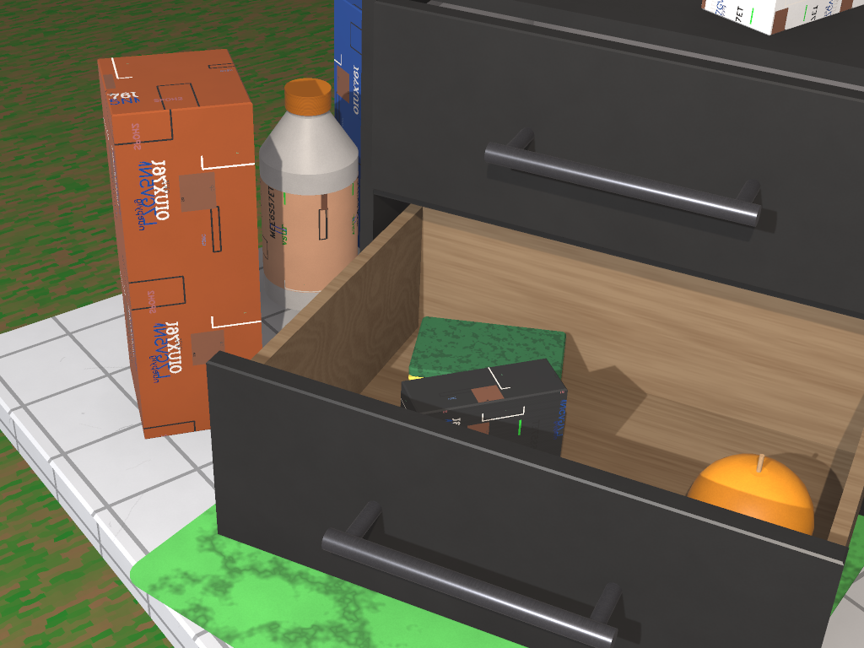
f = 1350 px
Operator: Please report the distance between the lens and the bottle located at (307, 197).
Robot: Estimated at 34.5 inches.
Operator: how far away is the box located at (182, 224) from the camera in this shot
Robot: 28.8 inches.
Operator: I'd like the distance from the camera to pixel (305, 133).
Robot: Pixel (305, 133) sits about 34.1 inches away.
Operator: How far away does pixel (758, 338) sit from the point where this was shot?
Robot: Roughly 30.9 inches.
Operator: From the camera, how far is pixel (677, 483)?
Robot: 30.2 inches from the camera.
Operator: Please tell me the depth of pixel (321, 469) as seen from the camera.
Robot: Approximately 26.0 inches.
